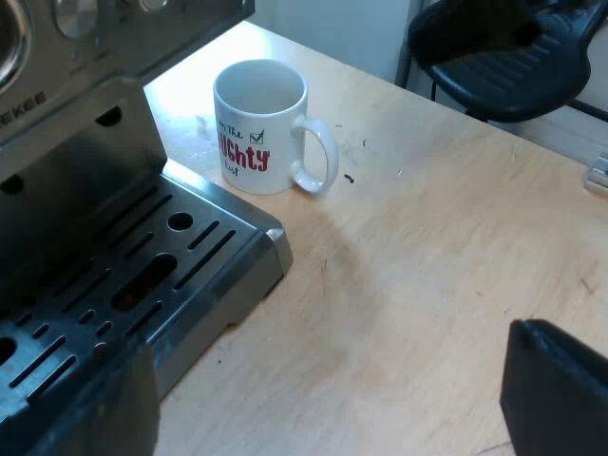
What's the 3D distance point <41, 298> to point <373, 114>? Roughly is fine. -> 39 cm
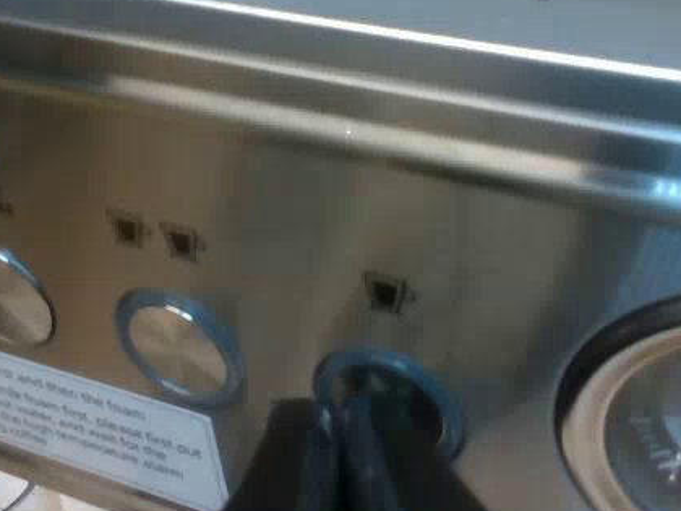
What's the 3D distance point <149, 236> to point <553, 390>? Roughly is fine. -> 5 cm
